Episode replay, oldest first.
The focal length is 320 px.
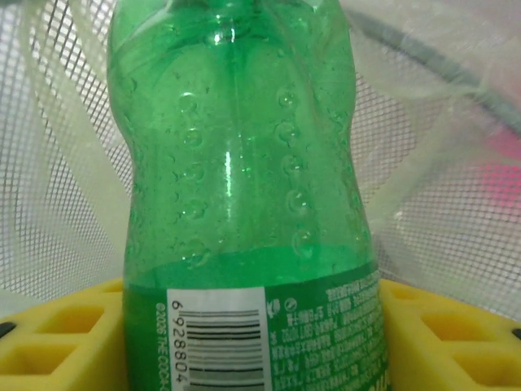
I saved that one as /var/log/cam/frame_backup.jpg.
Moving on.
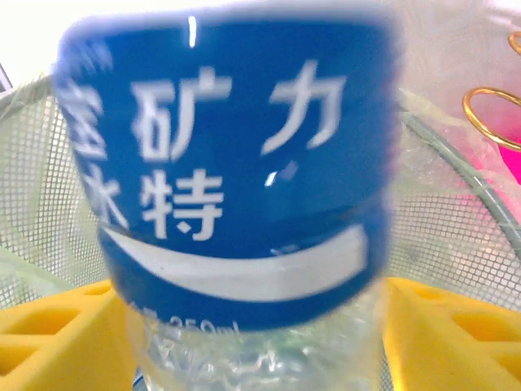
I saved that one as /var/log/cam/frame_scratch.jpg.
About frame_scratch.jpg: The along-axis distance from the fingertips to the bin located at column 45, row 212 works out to 7.3cm.
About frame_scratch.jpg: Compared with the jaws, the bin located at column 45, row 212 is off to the left.
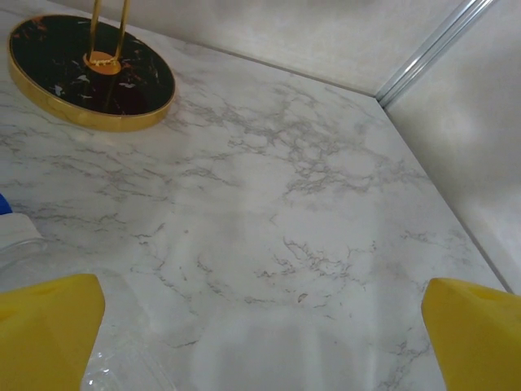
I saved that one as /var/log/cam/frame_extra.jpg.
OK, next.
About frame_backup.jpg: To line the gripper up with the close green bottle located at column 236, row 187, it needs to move 0.5cm left.
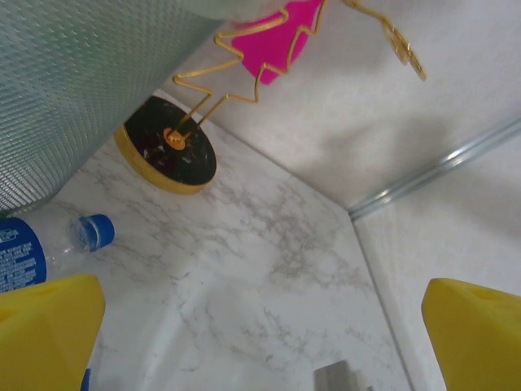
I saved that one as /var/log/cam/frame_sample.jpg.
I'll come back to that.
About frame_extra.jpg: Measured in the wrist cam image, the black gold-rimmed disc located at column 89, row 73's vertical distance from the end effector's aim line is 2.3cm up.
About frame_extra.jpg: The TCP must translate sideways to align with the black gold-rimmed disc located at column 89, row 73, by 17.2cm left.
